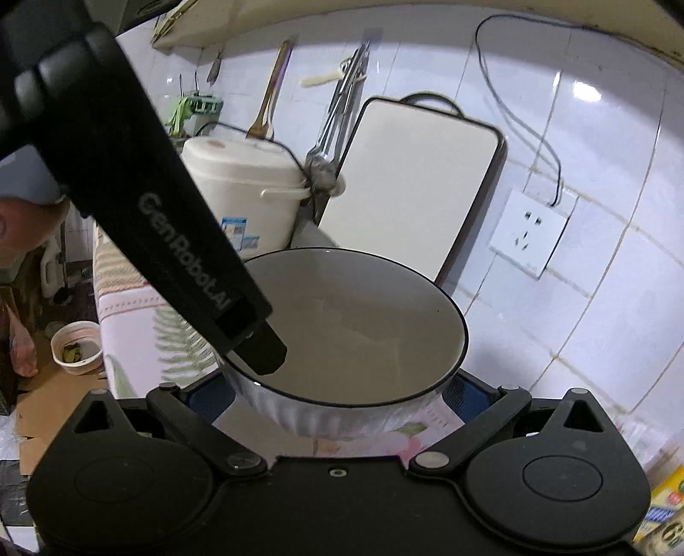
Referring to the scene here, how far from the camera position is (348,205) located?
0.548 m

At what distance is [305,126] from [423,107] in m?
0.329

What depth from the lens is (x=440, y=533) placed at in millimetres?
39

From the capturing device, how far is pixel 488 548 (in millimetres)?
34

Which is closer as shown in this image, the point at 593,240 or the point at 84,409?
the point at 84,409

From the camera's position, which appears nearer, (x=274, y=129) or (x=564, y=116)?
(x=564, y=116)

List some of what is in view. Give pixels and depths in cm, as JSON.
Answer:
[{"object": "small basin", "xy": [77, 349], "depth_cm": 108.7}]

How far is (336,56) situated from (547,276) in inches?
23.62

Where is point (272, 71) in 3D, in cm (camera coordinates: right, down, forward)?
(-18.4, -64.2, 72.7)

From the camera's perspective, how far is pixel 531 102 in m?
0.312

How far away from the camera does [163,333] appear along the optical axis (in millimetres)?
386

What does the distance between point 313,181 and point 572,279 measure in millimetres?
459

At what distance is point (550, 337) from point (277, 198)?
492mm

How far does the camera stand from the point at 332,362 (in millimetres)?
162

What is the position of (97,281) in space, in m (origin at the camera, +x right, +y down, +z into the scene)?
(-0.408, -0.027, 0.432)

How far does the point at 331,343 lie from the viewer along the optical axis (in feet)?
0.554

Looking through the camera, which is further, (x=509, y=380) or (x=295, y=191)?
(x=295, y=191)

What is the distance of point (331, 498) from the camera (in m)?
0.048
